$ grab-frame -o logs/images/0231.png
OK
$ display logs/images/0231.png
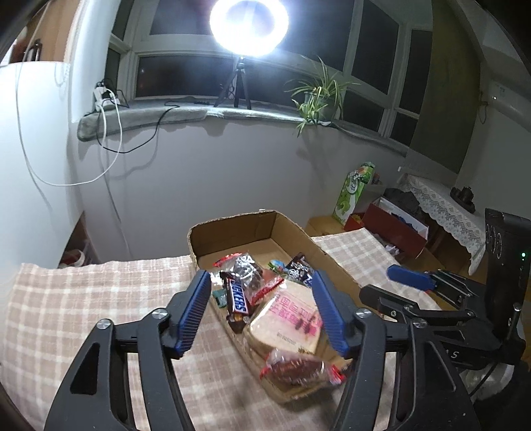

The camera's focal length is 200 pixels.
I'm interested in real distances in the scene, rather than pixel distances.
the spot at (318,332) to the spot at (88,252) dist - 0.808 m
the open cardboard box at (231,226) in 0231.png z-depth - 0.321 m
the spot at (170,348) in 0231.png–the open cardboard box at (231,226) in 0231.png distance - 0.264 m
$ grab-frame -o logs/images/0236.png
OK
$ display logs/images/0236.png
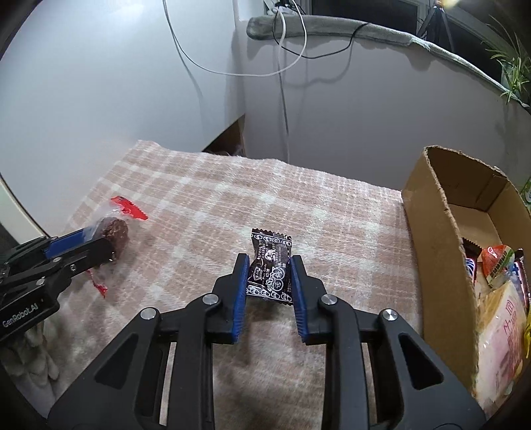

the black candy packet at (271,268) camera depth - 0.117 m
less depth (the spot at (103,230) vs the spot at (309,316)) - The spot at (309,316)
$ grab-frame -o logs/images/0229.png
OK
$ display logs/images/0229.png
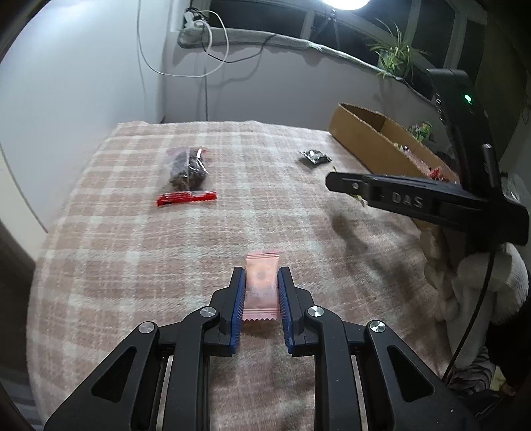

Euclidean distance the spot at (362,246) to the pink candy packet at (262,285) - 0.112 m
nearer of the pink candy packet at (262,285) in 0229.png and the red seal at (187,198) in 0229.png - The pink candy packet
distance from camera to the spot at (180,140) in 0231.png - 0.548 m
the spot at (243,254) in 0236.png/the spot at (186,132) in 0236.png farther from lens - The spot at (186,132) in 0236.png
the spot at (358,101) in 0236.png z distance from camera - 0.443 m
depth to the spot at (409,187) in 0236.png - 0.154 m
